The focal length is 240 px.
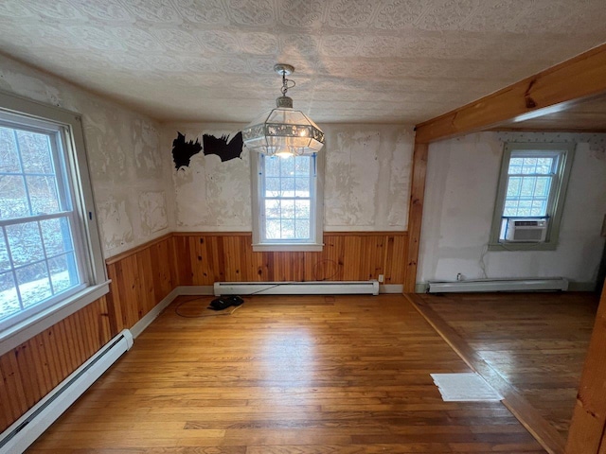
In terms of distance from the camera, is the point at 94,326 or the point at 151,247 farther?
the point at 151,247

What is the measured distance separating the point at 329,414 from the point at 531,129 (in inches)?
163

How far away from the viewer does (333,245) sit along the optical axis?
350cm

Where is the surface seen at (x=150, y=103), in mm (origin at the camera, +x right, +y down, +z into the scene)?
(-1482, -1198, 2373)

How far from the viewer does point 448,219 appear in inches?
137

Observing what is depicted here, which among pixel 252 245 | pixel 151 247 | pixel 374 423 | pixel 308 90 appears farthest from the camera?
pixel 252 245

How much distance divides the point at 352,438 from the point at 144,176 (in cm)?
313

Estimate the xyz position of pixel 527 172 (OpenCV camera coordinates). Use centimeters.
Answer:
(314, -76, 341)

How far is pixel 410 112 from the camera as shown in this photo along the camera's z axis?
8.55 ft

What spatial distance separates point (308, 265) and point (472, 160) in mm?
2664

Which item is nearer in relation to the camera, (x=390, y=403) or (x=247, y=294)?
(x=390, y=403)

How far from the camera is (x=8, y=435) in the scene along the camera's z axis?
55.2 inches

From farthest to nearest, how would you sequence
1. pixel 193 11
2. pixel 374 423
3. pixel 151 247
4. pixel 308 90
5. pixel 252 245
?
pixel 252 245, pixel 151 247, pixel 308 90, pixel 374 423, pixel 193 11

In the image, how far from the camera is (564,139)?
10.8 feet

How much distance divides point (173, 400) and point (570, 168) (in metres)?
5.31

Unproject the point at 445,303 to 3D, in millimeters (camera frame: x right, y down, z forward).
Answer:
(1939, 1037, 3332)

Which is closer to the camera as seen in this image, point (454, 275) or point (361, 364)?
point (361, 364)

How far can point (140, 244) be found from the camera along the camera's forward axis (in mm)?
2736

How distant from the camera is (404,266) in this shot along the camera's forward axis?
3.57m

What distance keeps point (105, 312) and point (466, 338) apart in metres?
3.54

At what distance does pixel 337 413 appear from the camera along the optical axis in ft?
5.60

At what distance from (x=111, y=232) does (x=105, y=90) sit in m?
1.21

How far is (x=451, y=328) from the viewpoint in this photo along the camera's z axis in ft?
8.98
